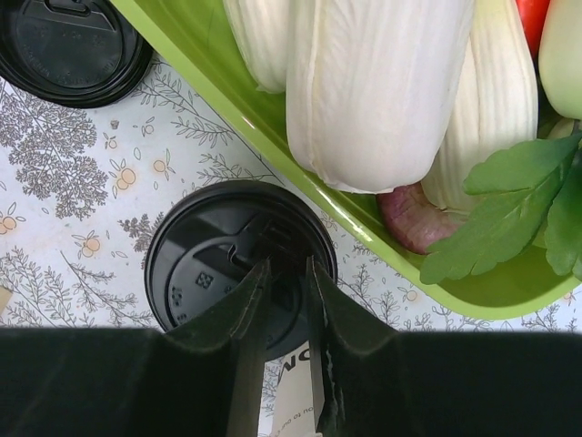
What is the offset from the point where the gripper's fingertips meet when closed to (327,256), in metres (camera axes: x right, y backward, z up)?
(0.018, -0.013, 0.004)

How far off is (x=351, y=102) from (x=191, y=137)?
0.538ft

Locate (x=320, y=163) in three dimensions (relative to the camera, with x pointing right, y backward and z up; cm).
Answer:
(1.2, -14.3, 2.4)

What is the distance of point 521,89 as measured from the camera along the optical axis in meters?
0.16

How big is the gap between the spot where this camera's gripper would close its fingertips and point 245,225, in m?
0.03

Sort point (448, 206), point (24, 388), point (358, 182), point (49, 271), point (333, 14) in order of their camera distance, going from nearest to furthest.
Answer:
point (24, 388) → point (333, 14) → point (358, 182) → point (448, 206) → point (49, 271)

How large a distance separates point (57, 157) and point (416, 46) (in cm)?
25.1

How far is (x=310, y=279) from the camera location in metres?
0.13

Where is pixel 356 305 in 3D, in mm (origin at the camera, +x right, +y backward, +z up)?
(18, -96, -22)

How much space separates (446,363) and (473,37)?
0.17 meters

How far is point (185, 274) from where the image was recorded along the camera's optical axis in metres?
0.16

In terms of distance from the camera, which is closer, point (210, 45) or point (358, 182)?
point (358, 182)

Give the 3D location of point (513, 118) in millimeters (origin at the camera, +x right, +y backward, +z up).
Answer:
(99, -158, 46)

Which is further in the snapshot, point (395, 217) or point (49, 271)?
point (49, 271)

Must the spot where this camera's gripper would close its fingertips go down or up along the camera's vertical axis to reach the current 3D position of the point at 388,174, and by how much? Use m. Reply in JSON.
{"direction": "up", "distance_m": 0.037}

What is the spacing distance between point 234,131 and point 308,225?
13.3cm

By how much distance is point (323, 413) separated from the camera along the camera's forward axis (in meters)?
0.09

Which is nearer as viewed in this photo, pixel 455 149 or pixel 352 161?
pixel 352 161

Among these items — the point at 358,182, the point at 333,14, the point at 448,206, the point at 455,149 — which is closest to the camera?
the point at 333,14

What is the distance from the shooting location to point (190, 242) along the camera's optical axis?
15.2 cm

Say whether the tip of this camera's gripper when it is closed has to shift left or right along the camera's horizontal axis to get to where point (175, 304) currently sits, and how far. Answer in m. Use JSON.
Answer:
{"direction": "left", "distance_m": 0.050}

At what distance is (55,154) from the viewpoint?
254mm

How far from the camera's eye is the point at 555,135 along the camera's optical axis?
0.539ft

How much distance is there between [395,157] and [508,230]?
83mm

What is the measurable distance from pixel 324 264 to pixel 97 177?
192 millimetres

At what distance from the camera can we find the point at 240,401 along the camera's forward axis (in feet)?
0.26

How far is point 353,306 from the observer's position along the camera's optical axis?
0.10m
